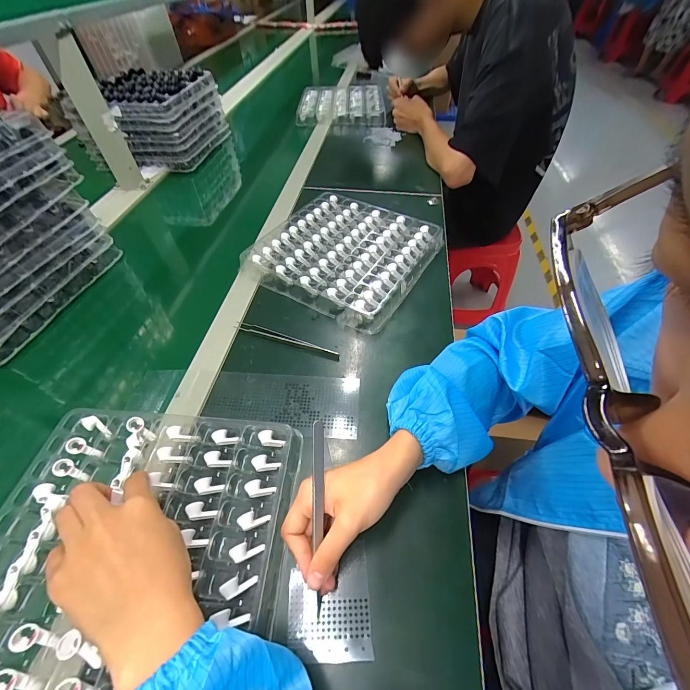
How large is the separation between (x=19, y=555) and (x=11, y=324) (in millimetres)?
319

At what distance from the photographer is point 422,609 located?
271 mm

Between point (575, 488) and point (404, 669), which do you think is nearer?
point (404, 669)

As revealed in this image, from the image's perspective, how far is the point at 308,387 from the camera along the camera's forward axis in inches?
15.79

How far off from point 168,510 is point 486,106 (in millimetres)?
833

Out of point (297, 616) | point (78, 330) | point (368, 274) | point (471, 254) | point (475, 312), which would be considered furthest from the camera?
point (475, 312)

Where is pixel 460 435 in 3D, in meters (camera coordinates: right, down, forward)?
(0.111, 0.087, 0.314)

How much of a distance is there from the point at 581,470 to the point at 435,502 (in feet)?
0.430

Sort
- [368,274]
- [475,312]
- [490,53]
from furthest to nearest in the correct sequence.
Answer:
[475,312], [490,53], [368,274]

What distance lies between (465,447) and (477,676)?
166 millimetres

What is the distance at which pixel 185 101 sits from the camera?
759mm

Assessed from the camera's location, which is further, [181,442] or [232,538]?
[181,442]

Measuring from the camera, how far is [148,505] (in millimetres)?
239

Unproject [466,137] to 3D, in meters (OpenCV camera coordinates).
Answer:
(0.249, -0.425, 0.669)

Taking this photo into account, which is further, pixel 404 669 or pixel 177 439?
pixel 177 439

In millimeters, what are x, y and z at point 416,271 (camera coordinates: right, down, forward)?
(113, -117, 521)

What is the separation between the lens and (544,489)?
0.332 m

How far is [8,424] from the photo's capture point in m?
0.443

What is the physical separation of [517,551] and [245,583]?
0.341 meters

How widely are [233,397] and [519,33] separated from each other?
81.8 centimetres

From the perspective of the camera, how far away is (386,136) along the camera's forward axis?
853 mm

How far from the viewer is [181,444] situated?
342 millimetres

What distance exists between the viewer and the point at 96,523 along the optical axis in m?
0.222
